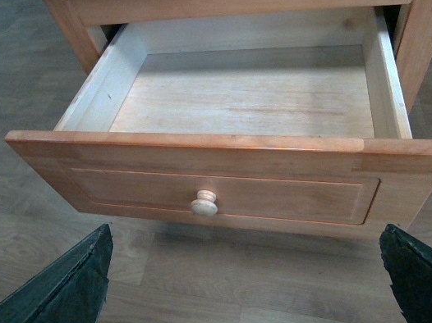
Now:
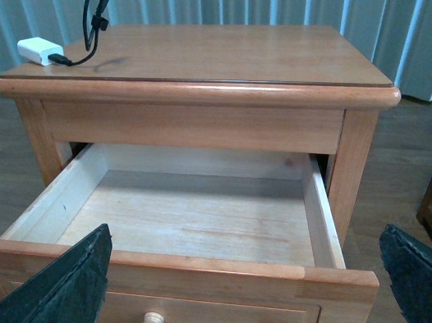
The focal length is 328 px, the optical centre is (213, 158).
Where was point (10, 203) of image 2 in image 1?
[67, 99]
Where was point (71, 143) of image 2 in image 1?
[102, 27]
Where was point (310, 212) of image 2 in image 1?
[373, 79]
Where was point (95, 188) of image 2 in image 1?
[137, 74]
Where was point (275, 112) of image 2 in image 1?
out of view
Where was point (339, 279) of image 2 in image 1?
[405, 150]
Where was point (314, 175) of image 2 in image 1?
[380, 35]
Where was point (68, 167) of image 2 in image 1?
[105, 54]
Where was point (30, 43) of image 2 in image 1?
out of view
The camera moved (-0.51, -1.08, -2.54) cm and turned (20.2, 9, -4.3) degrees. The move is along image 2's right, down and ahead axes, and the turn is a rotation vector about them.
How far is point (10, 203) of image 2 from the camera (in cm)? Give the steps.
Same point in image 1: (67, 99)
Lens distortion: small
Without the rotation = (67, 99) rotated by (-20.2, -9, 4.3) degrees = (2, 202)
Shift in x = 2 - 10 = -8 px, too small to triangulate
Depth by eye ≈ 100.1 cm
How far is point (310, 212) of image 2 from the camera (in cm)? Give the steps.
Same point in image 1: (373, 79)
Lens distortion: small
Without the rotation = (373, 79) rotated by (-20.2, -9, 4.3) degrees = (312, 207)
Shift in y = 207 - 212 = -5 px, too small to triangulate
Depth by eye ≈ 43.6 cm
